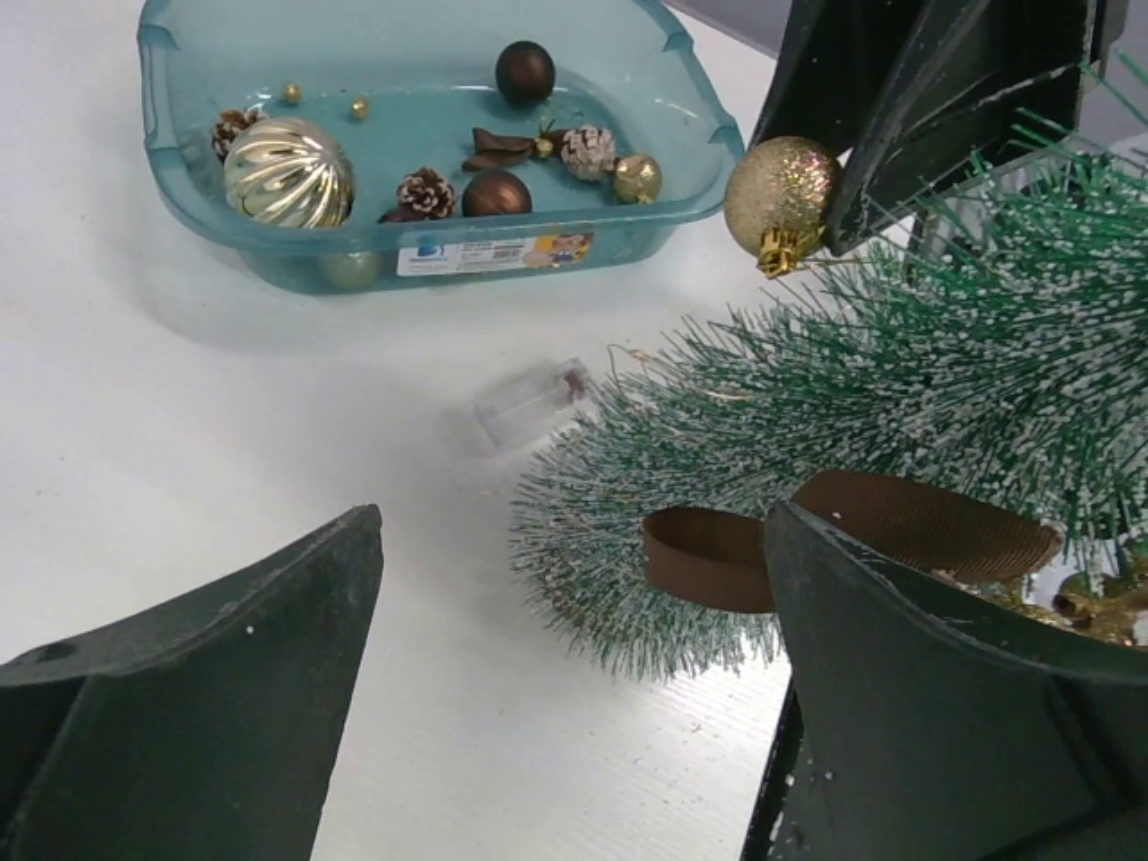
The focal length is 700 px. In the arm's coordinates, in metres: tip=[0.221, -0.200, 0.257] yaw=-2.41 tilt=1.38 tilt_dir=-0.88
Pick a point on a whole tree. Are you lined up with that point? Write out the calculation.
Whole tree: at (861, 397)
Spot straight below the gripper: (480, 694)
Gap right in the picture ≈ 0.083 m
Gap up in the picture ≈ 0.046 m
Picture right, in the arm's axes = (cos(yaw), sin(yaw)) = (cos(-2.41), sin(-2.41)) = (-0.744, -0.668)
Picture up, in the arm's axes = (-sin(yaw), cos(yaw)) = (0.668, -0.744)
Move = gap right × picture right + gap up × picture up = 0.083 × (-0.744, -0.668) + 0.046 × (0.668, -0.744) = (-0.031, -0.090) m
Goal = tip + move = (0.221, -0.200) + (-0.031, -0.090) = (0.190, -0.290) m
Distance to move = √((-0.031)² + (-0.090)²) = 0.095 m
Lined up (within 0.02 m)? 0.095 ≥ 0.02, so no
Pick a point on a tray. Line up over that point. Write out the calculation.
Tray: at (539, 248)
Spot straight below the gripper: (480, 694)
Gap right in the picture ≈ 0.016 m
Gap up in the picture ≈ 0.264 m
Picture right, in the arm's axes = (cos(yaw), sin(yaw)) = (cos(-2.41), sin(-2.41)) = (-0.744, -0.668)
Picture up, in the arm's axes = (-sin(yaw), cos(yaw)) = (0.668, -0.744)
Move = gap right × picture right + gap up × picture up = 0.016 × (-0.744, -0.668) + 0.264 × (0.668, -0.744) = (0.164, -0.207) m
Goal = tip + move = (0.221, -0.200) + (0.164, -0.207) = (0.385, -0.407) m
Distance to move = √(0.164² + (-0.207)²) = 0.264 m
Lined up before the move (within 0.02 m)? 0.264 ≥ 0.02, so no
